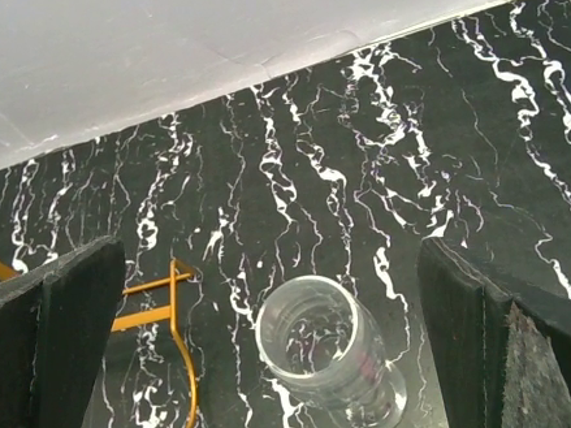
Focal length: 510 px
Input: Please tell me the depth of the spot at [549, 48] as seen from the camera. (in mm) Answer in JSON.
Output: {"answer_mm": 542}
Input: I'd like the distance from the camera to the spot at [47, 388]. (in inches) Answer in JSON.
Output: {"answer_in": 4.1}
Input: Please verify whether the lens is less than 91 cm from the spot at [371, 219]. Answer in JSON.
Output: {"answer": true}
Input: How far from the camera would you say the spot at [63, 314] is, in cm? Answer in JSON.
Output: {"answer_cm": 11.0}
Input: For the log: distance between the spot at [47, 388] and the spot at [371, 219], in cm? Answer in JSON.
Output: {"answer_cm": 42.4}
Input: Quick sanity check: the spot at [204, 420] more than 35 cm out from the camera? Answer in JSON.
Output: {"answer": true}
